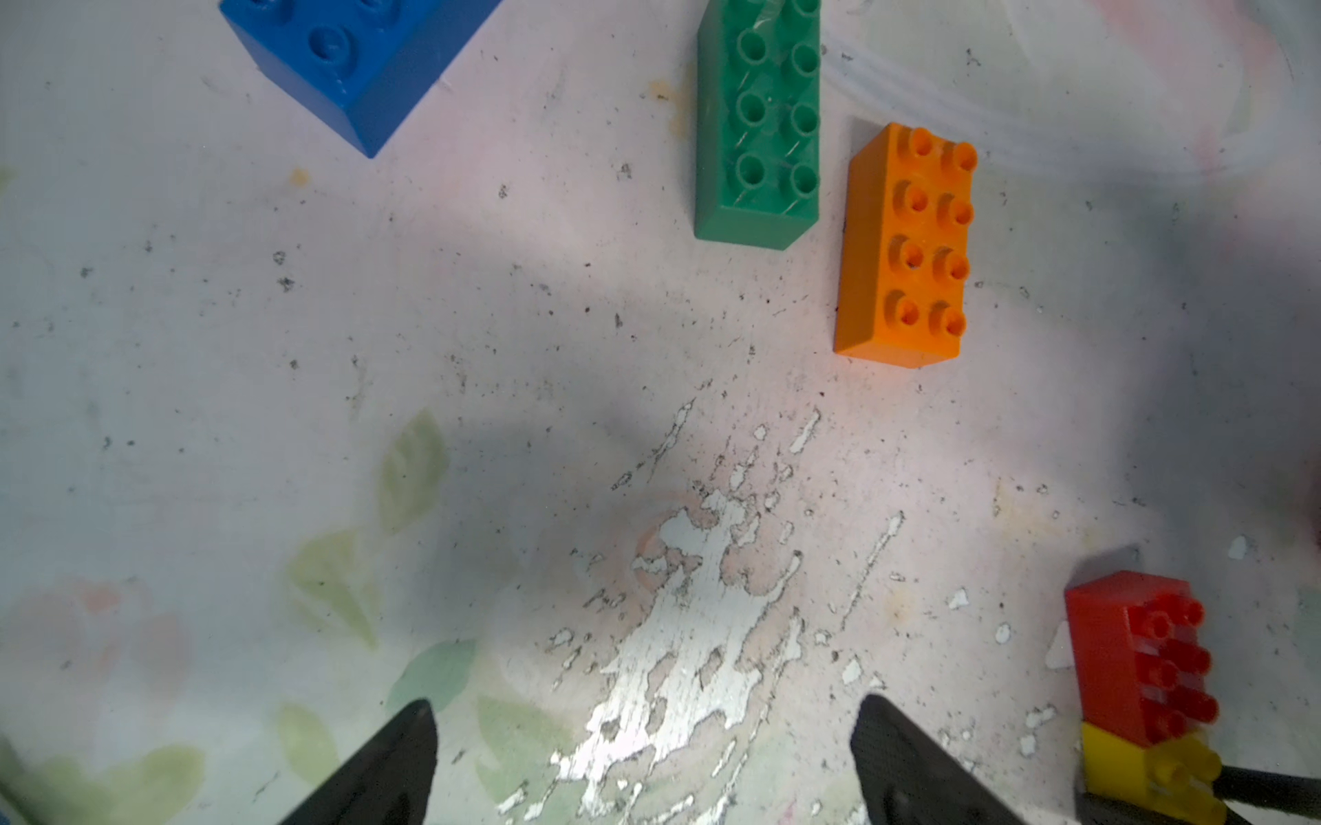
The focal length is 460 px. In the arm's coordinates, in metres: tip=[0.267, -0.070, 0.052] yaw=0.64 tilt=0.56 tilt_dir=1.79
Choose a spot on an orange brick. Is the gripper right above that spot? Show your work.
Orange brick: pixel (901, 322)
Where the gripper would land: (608, 627)
Error right in the image ≈ 0.082 m
Error up in the image ≈ 0.085 m
Image right, in the arm's axes = (cos(yaw), sin(yaw)) = (cos(0.64), sin(0.64)) = (0.802, 0.597)
Image up, in the arm's axes = (-sin(yaw), cos(yaw)) = (-0.597, 0.802)
Move = error right × image right + error up × image up = 0.082 × (0.802, 0.597) + 0.085 × (-0.597, 0.802) = (0.015, 0.117) m
New position = tip + move = (0.267, -0.070) + (0.015, 0.117) = (0.282, 0.047) m
Length of the move = √(0.015² + 0.117²) = 0.118 m
Lined up (within 0.02 m)? 0.118 ≥ 0.02, so no
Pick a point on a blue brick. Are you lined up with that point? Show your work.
Blue brick: pixel (355, 56)
Where the gripper would land: (608, 627)
Error right in the image ≈ -0.064 m
Error up in the image ≈ 0.136 m
Image right, in the arm's axes = (cos(yaw), sin(yaw)) = (cos(0.64), sin(0.64)) = (0.802, 0.597)
Image up, in the arm's axes = (-sin(yaw), cos(yaw)) = (-0.597, 0.802)
Move = error right × image right + error up × image up = -0.064 × (0.802, 0.597) + 0.136 × (-0.597, 0.802) = (-0.133, 0.071) m
New position = tip + move = (0.267, -0.070) + (-0.133, 0.071) = (0.134, 0.001) m
Length of the move = √((-0.133)² + 0.071²) = 0.151 m
Lined up (within 0.02 m)? 0.151 ≥ 0.02, so no
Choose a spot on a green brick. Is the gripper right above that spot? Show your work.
Green brick: pixel (759, 38)
Where the gripper would land: (608, 627)
Error right in the image ≈ 0.038 m
Error up in the image ≈ 0.156 m
Image right, in the arm's axes = (cos(yaw), sin(yaw)) = (cos(0.64), sin(0.64)) = (0.802, 0.597)
Image up, in the arm's axes = (-sin(yaw), cos(yaw)) = (-0.597, 0.802)
Move = error right × image right + error up × image up = 0.038 × (0.802, 0.597) + 0.156 × (-0.597, 0.802) = (-0.063, 0.148) m
New position = tip + move = (0.267, -0.070) + (-0.063, 0.148) = (0.204, 0.078) m
Length of the move = √((-0.063)² + 0.148²) = 0.161 m
Lined up (within 0.02 m)? 0.161 ≥ 0.02, so no
